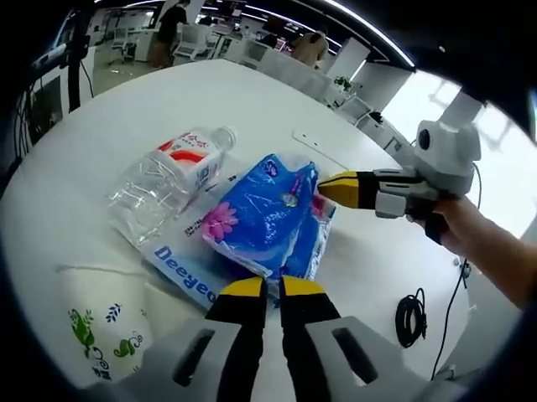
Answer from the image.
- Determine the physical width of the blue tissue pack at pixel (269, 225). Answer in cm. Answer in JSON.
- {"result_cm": 10.7}
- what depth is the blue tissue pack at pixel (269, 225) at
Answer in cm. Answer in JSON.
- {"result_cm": 14.1}
